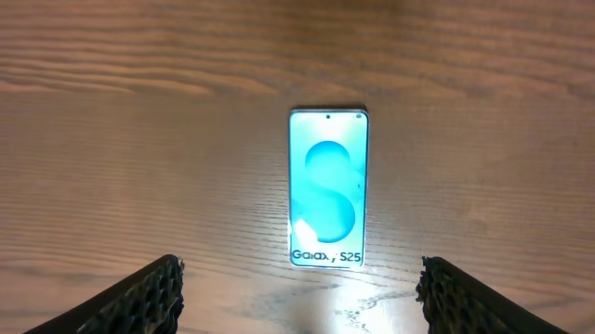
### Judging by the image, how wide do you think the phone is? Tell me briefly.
The phone measures 0.068 m across.

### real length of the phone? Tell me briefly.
From one end to the other, the phone is roughly 0.145 m.

